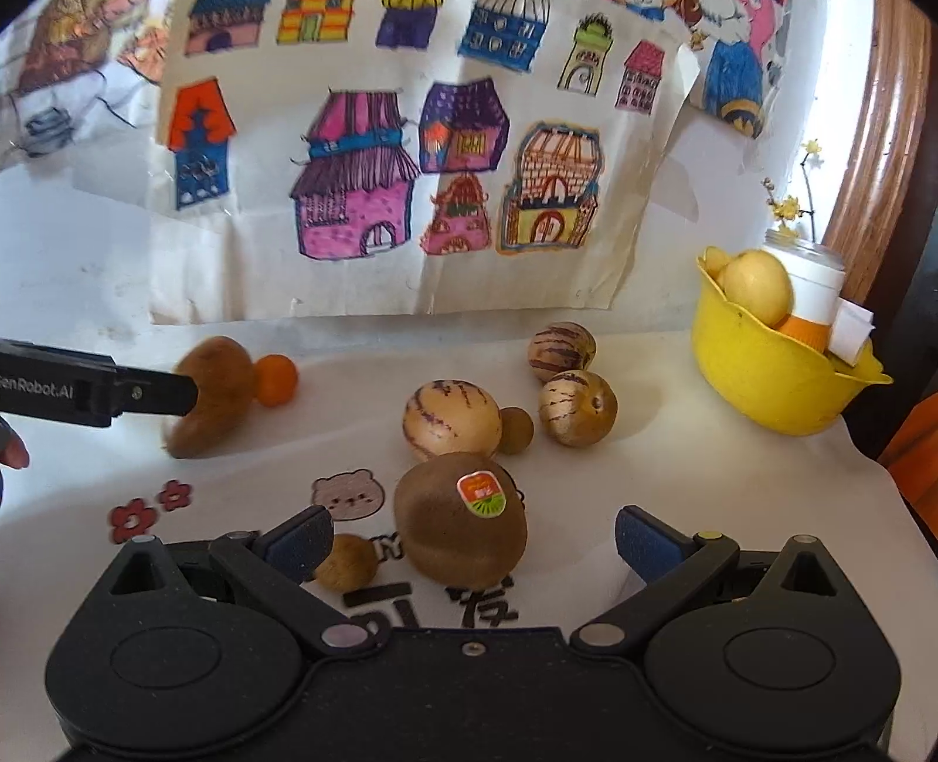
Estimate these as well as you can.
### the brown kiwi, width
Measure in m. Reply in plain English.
About 0.054 m, judging by the image.

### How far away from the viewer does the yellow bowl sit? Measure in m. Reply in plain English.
0.289 m from the camera.

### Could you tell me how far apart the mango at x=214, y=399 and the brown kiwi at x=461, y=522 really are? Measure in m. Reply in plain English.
Somewhere around 0.146 m.

